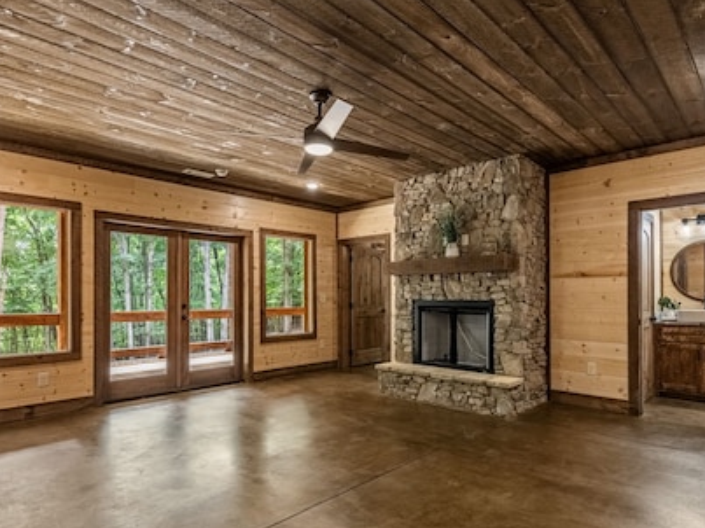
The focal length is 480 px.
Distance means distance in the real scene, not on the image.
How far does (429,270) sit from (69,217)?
4099 millimetres

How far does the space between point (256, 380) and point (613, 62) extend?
5.66 meters

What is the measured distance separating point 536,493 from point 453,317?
292 cm

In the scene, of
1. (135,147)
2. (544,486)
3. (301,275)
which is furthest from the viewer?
(301,275)

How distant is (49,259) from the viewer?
5324 millimetres

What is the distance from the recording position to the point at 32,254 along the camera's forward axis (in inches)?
209

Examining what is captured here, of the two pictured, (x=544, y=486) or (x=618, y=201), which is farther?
(x=618, y=201)

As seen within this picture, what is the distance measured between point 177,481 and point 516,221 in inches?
161

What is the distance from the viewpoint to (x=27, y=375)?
484cm

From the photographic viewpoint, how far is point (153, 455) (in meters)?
3.66

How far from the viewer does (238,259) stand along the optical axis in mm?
6960

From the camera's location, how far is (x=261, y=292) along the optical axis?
7.08m

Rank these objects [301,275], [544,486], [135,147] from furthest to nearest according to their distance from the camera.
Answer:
1. [301,275]
2. [135,147]
3. [544,486]

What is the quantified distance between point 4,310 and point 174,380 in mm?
2029

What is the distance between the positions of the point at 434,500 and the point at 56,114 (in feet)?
14.0

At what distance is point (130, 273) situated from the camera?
19.3 ft

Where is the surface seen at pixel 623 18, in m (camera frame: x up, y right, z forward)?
(1.34, 1.49, 2.74)

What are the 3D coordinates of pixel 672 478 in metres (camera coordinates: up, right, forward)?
(-1.46, 2.18, 3.16)

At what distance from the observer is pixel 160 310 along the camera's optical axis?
19.9ft

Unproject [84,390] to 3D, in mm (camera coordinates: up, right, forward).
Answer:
(-1435, -3007, 5241)

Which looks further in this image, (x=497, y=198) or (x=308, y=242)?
(x=308, y=242)

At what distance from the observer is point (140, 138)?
479cm

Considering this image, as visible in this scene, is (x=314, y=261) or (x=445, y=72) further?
(x=314, y=261)
